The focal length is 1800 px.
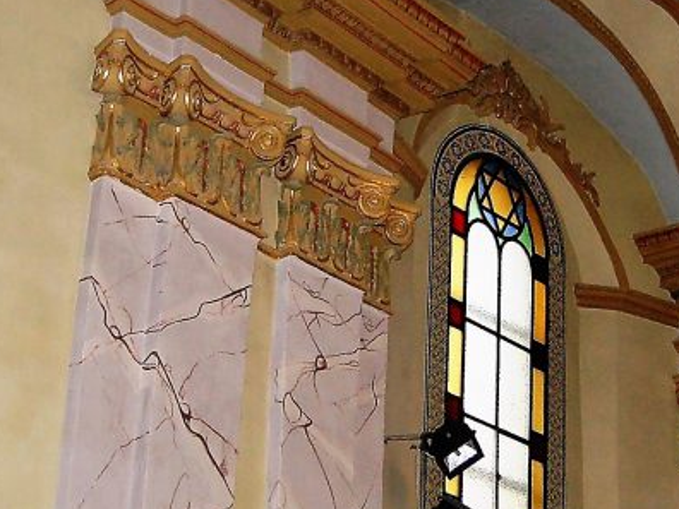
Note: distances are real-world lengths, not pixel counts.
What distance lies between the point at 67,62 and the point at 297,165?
1197mm

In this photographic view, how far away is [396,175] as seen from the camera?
9.02 metres

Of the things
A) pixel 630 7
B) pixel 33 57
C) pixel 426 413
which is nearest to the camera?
pixel 33 57

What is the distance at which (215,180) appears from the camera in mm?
7942

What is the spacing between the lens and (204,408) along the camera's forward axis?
7496mm

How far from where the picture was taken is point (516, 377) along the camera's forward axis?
10292mm

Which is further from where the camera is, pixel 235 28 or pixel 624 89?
pixel 624 89

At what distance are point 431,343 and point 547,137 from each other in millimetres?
2026

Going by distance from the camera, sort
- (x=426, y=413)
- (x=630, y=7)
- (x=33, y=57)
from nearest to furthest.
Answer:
(x=33, y=57) → (x=426, y=413) → (x=630, y=7)

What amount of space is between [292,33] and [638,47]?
3425 mm

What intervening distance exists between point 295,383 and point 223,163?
40.4 inches

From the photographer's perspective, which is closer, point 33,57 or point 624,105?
point 33,57

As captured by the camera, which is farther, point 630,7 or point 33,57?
point 630,7

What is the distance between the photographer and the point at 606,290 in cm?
1097

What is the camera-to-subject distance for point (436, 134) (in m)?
10.1

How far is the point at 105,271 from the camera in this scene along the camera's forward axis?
741 cm

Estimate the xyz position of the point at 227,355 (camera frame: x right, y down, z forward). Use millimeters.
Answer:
(-477, 430, 7682)

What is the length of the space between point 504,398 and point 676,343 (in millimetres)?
1664

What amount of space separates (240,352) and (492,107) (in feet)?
10.9

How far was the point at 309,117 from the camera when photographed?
28.2ft

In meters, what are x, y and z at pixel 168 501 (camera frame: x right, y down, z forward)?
(-0.68, 0.98, 7.20)

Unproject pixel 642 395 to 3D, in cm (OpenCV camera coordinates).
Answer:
(184, 86, 1091)

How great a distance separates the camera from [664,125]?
37.6 ft
